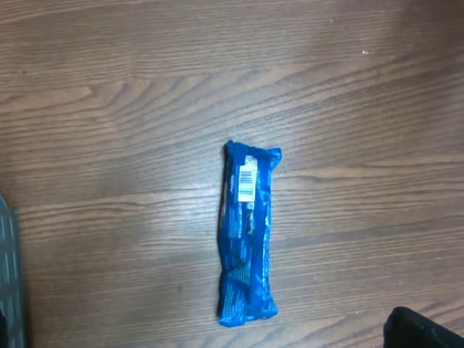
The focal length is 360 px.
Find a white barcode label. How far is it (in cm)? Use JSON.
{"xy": [246, 170], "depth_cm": 36.9}
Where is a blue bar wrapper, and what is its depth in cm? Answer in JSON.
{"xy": [246, 304], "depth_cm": 36.7}
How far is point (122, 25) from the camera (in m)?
0.398
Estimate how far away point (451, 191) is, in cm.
40.8
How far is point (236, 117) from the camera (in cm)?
39.9
